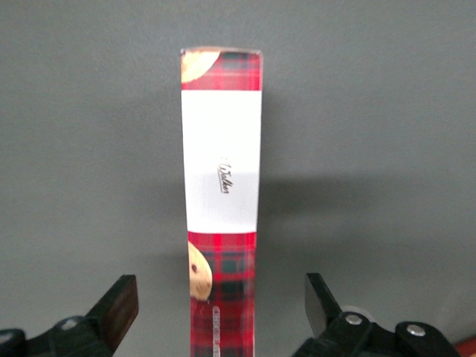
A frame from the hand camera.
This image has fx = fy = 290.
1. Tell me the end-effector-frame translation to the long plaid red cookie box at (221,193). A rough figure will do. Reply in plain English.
0 centimeters to the right, 5 centimeters up and 1 centimeter back in the hand's frame.
